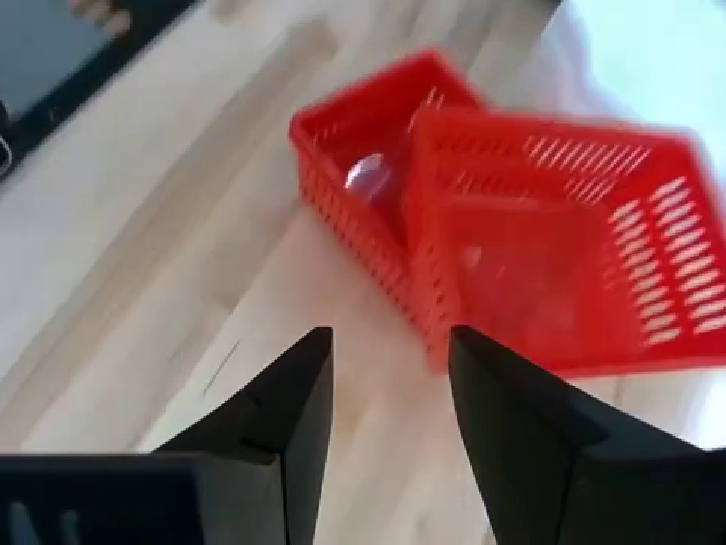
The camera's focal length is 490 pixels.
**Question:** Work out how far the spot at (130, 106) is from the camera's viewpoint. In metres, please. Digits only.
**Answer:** 0.283

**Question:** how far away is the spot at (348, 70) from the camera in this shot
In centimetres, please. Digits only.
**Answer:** 34.0

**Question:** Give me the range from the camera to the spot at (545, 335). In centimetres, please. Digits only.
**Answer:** 28.8

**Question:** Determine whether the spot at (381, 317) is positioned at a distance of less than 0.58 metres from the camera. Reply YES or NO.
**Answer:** YES

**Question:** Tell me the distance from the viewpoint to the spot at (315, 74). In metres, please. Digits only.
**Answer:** 0.330

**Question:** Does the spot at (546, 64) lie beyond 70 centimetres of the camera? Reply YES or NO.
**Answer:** NO

